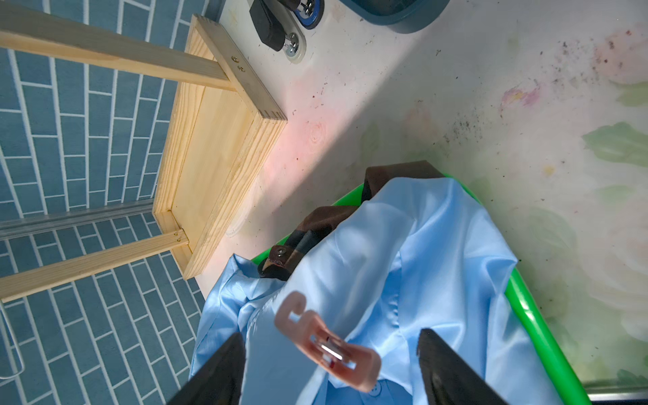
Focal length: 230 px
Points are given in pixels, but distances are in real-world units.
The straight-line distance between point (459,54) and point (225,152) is 44.9 centimeters.
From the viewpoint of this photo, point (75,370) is 56.0 centimeters away.
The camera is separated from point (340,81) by 31.5 centimeters.
